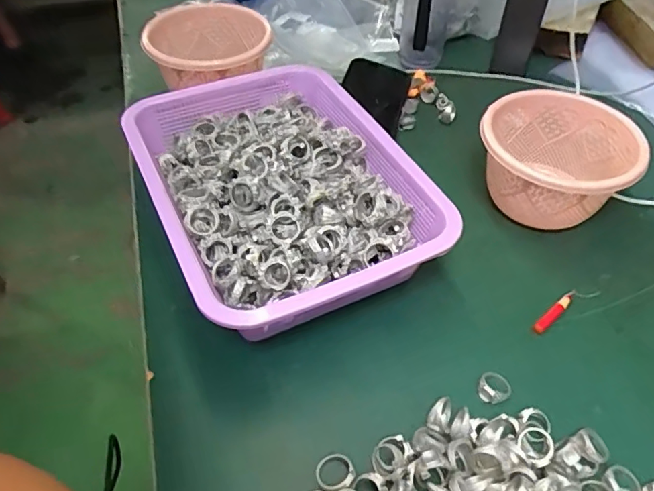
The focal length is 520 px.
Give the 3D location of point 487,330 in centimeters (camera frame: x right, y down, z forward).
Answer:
(13.8, 7.3, 45.1)

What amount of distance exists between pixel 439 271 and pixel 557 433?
6.58 inches

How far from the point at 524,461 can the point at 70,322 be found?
3.969 feet

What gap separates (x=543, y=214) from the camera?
1.656 feet

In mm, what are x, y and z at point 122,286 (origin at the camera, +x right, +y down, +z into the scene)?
(-520, 105, 1333)

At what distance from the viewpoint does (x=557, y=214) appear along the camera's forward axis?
498 mm

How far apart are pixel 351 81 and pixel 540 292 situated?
40.9 centimetres

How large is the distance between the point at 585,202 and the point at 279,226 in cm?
28.2

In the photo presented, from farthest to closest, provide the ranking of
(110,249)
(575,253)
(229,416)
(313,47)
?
(110,249), (313,47), (575,253), (229,416)

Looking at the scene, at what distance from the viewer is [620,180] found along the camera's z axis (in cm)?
46.2

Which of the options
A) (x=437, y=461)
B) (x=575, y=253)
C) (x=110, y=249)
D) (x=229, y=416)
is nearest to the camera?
(x=437, y=461)

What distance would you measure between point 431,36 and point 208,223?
0.461 meters

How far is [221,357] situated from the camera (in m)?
0.431

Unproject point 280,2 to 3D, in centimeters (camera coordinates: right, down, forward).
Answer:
(-7.4, -38.6, 83.2)

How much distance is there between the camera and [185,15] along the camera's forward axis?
2.164 ft

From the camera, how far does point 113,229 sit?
1505 millimetres

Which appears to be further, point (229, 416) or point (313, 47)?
point (313, 47)

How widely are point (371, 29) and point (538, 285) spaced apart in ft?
1.639

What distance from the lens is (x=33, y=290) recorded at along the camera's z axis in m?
1.388

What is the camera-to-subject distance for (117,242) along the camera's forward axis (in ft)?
4.725

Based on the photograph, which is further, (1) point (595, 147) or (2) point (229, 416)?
(1) point (595, 147)

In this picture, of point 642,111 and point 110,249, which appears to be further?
point 110,249

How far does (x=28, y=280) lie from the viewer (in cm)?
140.9
